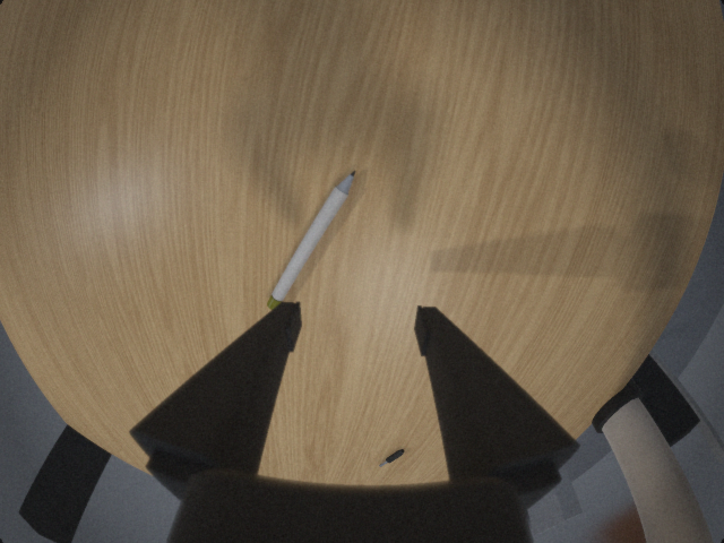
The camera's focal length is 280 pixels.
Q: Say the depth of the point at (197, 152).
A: Approx. 12.9 centimeters.
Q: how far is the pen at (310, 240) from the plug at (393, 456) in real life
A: Approx. 25.1 centimeters.
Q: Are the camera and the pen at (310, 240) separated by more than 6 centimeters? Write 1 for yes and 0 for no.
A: 1
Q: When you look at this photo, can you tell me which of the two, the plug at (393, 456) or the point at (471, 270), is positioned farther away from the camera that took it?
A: The plug at (393, 456).
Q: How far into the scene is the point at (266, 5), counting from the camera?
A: Approx. 9.2 centimeters.
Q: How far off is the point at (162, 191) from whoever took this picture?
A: Approx. 13.9 centimeters.
